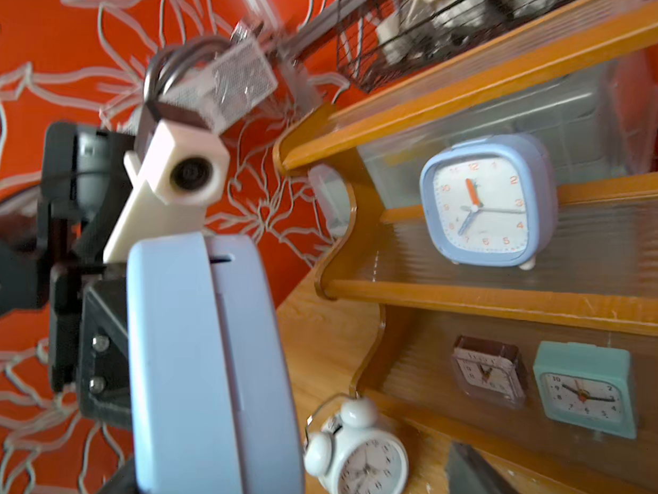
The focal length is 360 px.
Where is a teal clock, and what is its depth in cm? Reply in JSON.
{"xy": [582, 374], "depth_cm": 27.5}
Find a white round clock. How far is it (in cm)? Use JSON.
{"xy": [355, 457], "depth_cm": 33.6}
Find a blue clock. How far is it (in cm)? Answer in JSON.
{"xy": [490, 201], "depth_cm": 27.4}
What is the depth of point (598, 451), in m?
0.297
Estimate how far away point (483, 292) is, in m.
0.274
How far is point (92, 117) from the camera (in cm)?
60.2
